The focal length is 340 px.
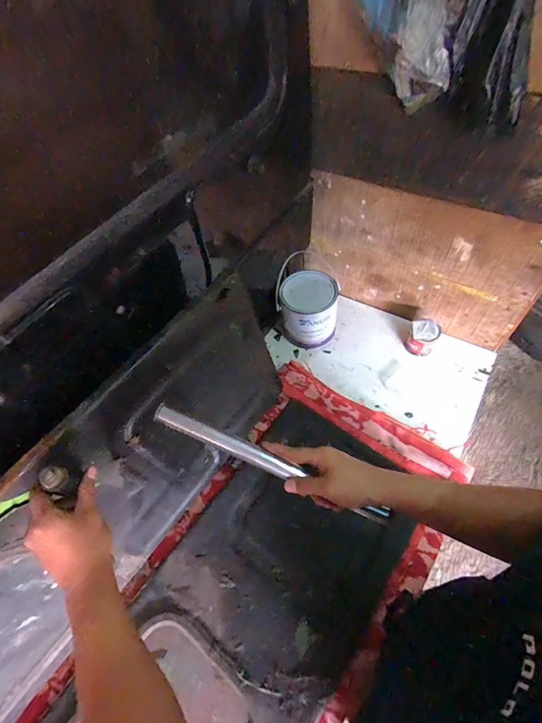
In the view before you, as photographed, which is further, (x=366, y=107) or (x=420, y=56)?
(x=366, y=107)

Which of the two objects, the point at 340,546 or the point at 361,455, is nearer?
the point at 340,546

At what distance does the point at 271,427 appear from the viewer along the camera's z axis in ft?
2.724

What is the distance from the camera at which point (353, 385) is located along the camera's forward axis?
86.0 cm

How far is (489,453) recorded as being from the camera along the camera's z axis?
134.5 cm

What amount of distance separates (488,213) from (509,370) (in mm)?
1097

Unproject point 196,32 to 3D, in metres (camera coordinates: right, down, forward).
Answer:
(-0.127, -0.558, 0.583)

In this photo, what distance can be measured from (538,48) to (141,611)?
98.3 cm

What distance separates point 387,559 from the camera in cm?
65.3

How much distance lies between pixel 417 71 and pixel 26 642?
100.7 cm

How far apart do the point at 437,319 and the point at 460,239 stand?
9.20 inches

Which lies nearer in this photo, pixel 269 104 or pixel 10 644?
pixel 10 644

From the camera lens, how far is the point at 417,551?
2.125ft

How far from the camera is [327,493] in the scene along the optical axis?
415 millimetres

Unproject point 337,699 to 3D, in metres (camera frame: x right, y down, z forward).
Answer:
(0.106, 0.538, 0.546)

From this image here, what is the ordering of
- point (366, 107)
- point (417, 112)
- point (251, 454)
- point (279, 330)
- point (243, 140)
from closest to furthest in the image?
point (251, 454) → point (417, 112) → point (366, 107) → point (243, 140) → point (279, 330)

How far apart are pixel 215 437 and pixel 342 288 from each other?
0.686 m

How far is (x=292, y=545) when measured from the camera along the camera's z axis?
0.678m

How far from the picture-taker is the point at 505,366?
1.500 meters

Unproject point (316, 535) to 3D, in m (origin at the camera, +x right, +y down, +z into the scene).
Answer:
(0.091, 0.347, 0.684)

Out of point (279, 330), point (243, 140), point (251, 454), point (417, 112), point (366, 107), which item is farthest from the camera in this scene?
point (279, 330)

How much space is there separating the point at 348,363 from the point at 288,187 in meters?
0.457

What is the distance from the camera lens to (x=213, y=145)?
773mm
